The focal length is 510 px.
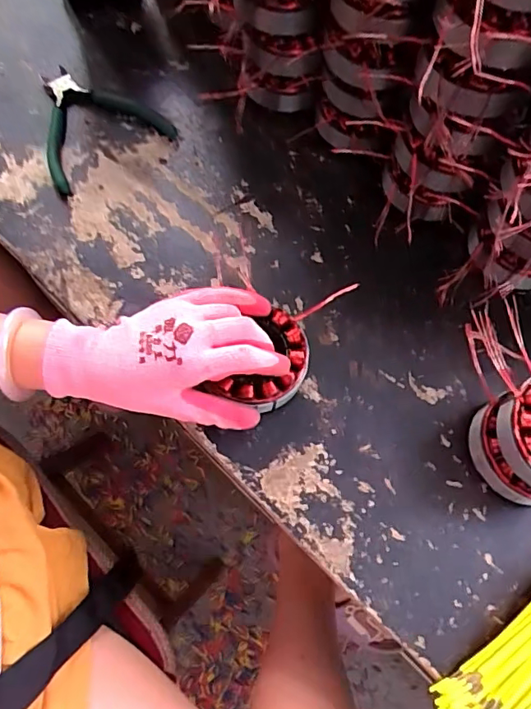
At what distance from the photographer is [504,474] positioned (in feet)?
1.240

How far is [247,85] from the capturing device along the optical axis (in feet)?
1.665

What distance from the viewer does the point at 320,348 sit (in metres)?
0.446

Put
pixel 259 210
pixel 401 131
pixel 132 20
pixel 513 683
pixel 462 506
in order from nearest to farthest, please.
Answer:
pixel 513 683 → pixel 462 506 → pixel 401 131 → pixel 259 210 → pixel 132 20

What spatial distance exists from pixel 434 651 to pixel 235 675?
1.957 feet

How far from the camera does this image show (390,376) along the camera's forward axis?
0.437 metres

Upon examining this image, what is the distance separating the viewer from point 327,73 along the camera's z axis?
0.459m

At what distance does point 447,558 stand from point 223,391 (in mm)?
212

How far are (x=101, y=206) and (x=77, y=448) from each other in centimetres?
59.9

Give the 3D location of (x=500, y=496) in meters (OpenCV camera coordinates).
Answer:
(0.187, 0.112, 0.402)

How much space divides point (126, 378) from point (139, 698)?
0.929 feet

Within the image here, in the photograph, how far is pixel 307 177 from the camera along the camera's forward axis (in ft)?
1.678

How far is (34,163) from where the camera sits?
19.45 inches

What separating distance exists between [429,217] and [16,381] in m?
0.381

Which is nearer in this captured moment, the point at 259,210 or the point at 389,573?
the point at 389,573

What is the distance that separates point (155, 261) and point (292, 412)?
0.612 feet

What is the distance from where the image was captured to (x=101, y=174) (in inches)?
19.53

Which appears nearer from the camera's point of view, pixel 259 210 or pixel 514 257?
pixel 514 257

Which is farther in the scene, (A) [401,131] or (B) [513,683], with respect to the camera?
(A) [401,131]

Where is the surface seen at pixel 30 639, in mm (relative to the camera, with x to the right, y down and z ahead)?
(-182, 220, 393)

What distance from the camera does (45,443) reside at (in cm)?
96.1

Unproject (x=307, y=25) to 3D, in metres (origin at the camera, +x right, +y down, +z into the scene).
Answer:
(0.037, -0.292, 0.452)

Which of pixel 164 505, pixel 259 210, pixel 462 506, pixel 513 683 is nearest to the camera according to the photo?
pixel 513 683
